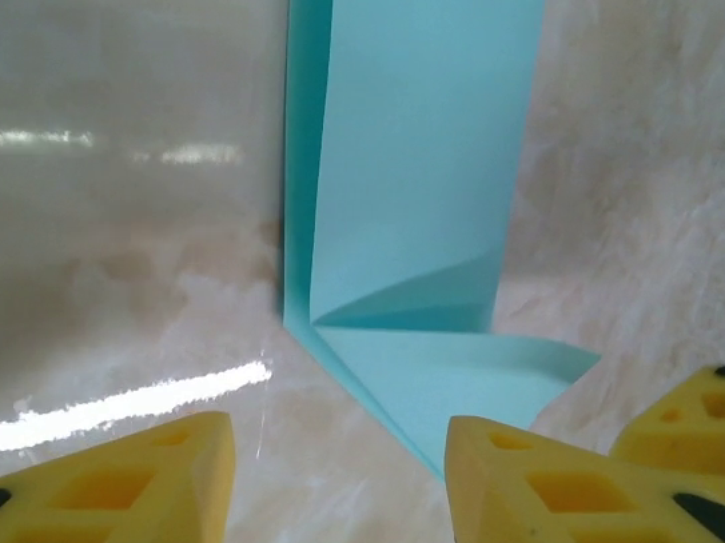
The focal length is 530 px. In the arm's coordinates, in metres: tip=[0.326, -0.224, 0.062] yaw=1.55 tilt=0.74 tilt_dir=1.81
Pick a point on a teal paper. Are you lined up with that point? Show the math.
Teal paper: pixel (414, 30)
Where the gripper would land if lowered straight down: (215, 349)
Offset right in the picture ≈ 0.062 m
Offset up in the picture ≈ 0.076 m
Picture right, in the arm's axes = (cos(yaw), sin(yaw)) = (cos(1.55), sin(1.55)) = (0.021, 1.000)
Picture up, in the arm's axes = (-sin(yaw), cos(yaw)) = (-1.000, 0.021)
Move = offset right × picture right + offset up × picture up = 0.062 × (0.021, 1.000) + 0.076 × (-1.000, 0.021) = (-0.075, 0.064) m
Goal = tip + move = (0.326, -0.224) + (-0.075, 0.064) = (0.251, -0.160) m
Distance to move = √((-0.075)² + 0.064²) = 0.099 m
Lined up (within 0.02 m)? 0.099 ≥ 0.02, so no
